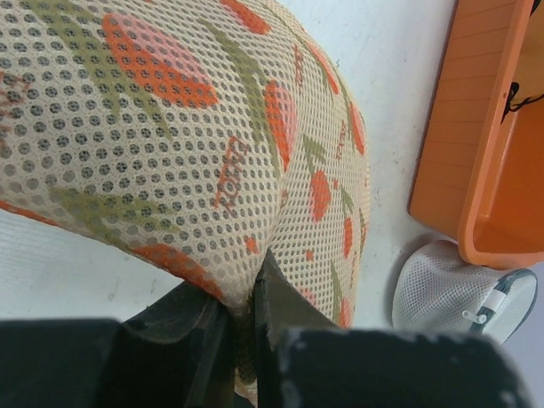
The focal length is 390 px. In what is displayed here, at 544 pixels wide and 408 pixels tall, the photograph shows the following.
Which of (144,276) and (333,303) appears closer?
(333,303)

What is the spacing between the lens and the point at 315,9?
0.38 m

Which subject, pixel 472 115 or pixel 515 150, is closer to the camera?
pixel 472 115

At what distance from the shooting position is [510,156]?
2.091 ft

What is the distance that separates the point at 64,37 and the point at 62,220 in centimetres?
3.9

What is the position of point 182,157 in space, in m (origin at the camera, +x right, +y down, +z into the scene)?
(-0.021, -0.011, 0.089)

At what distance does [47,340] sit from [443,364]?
3.3 cm

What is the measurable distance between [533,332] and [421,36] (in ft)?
1.79

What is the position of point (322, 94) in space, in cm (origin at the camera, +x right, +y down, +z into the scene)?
(2.1, -4.6, 16.3)

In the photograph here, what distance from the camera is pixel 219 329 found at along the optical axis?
0.08m

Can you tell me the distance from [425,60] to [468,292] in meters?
0.29

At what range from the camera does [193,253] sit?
89 mm

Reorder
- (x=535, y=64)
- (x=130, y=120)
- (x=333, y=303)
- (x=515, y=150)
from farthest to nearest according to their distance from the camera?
(x=515, y=150), (x=535, y=64), (x=333, y=303), (x=130, y=120)

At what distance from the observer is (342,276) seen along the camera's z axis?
19.7cm

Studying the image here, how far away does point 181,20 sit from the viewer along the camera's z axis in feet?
0.34

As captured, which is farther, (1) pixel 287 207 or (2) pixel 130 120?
(1) pixel 287 207

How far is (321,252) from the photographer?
0.573ft

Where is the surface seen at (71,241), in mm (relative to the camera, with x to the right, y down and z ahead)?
(-161, 30, 301)

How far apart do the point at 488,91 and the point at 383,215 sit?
0.613 ft

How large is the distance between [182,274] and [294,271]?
75mm

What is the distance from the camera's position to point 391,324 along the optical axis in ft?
1.90

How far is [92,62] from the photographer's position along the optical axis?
3.21 inches

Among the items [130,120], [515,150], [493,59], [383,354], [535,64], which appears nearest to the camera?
[383,354]
